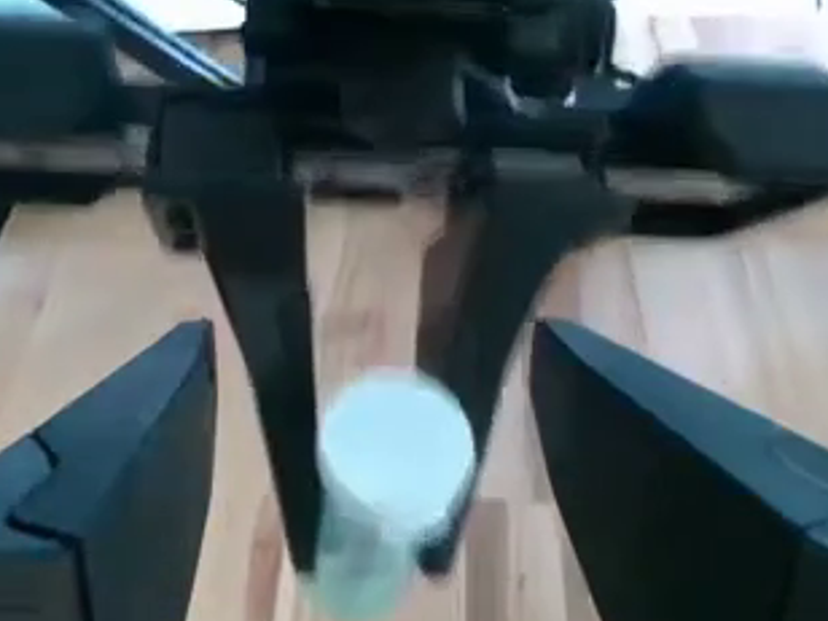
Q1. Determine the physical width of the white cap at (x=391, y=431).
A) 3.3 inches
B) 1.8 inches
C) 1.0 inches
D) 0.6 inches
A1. C) 1.0 inches

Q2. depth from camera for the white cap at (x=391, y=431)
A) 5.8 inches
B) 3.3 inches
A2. A) 5.8 inches

